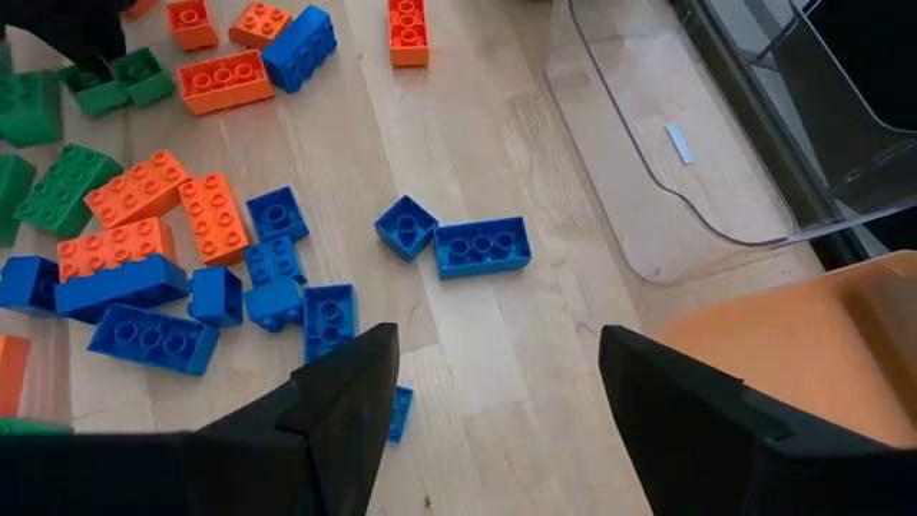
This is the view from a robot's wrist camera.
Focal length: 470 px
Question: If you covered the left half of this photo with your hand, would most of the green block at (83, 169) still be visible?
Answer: no

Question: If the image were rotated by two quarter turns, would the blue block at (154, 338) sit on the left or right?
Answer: right

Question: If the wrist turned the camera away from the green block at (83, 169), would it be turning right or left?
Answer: right

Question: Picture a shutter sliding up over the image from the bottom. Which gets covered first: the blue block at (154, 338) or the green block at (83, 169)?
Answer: the blue block

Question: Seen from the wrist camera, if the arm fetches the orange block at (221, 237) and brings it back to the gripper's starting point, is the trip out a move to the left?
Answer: yes

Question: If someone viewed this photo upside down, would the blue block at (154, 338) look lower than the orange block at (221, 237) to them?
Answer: no

